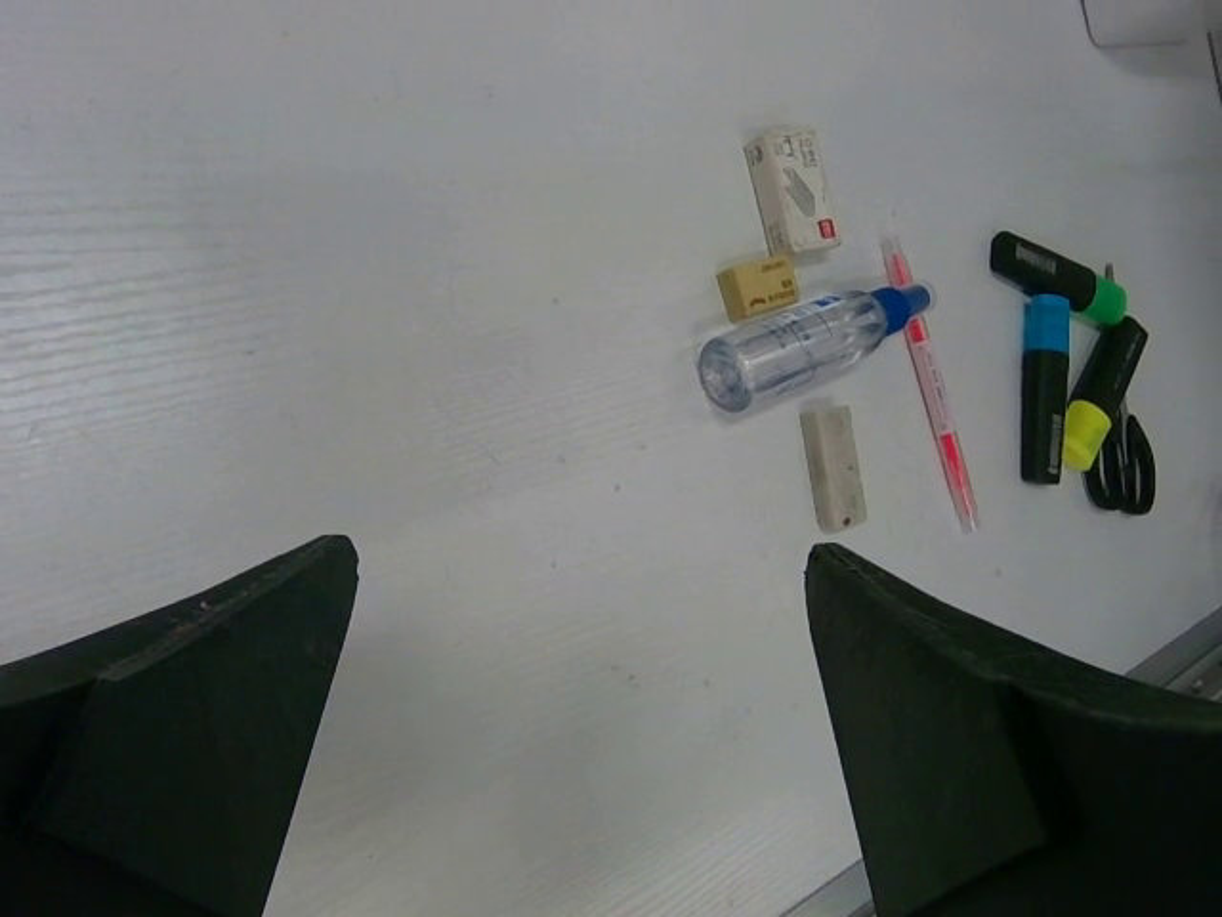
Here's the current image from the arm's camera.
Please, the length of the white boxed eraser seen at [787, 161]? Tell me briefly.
Best guess, 5.4cm.
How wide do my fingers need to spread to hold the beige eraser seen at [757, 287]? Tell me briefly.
The beige eraser seen at [757, 287]: about 2.2cm.
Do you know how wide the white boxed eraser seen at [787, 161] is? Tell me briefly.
My estimate is 3.2cm.
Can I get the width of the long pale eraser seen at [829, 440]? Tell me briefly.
About 2.2cm, judging by the image.
